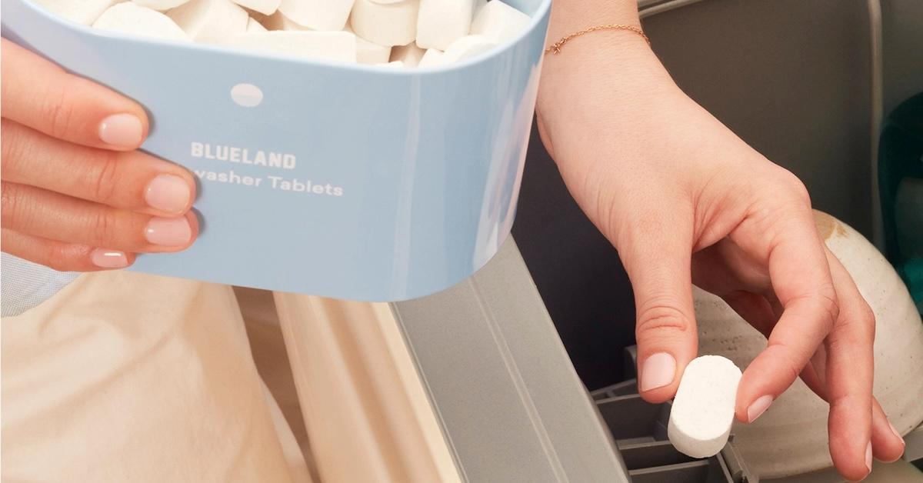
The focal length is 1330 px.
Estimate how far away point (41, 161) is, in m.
0.40
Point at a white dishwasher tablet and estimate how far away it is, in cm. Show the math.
Location: (300, 44)
Endpoints: (230, 40), (354, 47)
Apparent span = sqrt((354 - 230)^2 + (47 - 40)^2) = 124 px
Actual span: about 3.6 cm
Depth = focal length * actual span / apparent span = 1330 * 3.6 / 124 = 38.6 cm
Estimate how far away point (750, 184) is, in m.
0.52
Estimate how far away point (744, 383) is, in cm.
46.1
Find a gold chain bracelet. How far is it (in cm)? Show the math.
Location: (594, 28)
Endpoints: (544, 49), (640, 27)
Apparent span = sqrt((640 - 544)^2 + (49 - 27)^2) = 98 px
Actual span: about 4.4 cm
Depth = focal length * actual span / apparent span = 1330 * 4.4 / 98 = 59.7 cm
